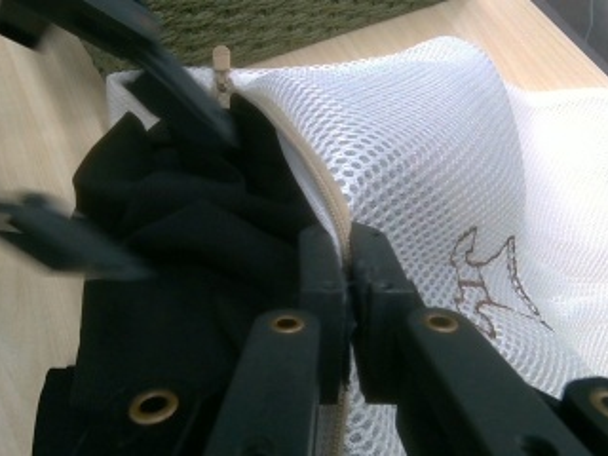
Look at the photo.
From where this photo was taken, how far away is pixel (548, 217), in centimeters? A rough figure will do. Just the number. 30
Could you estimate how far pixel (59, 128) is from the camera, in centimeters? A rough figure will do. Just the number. 28
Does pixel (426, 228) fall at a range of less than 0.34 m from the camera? yes
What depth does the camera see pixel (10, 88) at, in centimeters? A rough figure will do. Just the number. 28
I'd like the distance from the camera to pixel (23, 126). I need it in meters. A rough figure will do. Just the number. 0.27
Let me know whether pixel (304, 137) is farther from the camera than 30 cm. no
